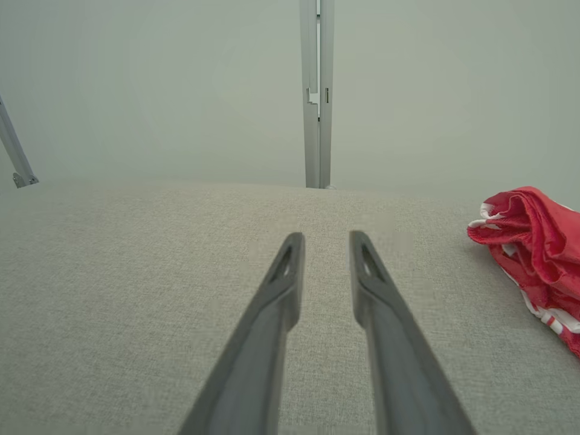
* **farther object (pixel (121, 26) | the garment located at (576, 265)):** pixel (121, 26)
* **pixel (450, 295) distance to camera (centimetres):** 27.3
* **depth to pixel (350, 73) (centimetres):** 70.7
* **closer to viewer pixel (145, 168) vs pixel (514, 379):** pixel (514, 379)
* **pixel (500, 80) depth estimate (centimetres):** 62.4
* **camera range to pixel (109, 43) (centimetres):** 81.3
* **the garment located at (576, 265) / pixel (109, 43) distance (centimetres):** 105.4
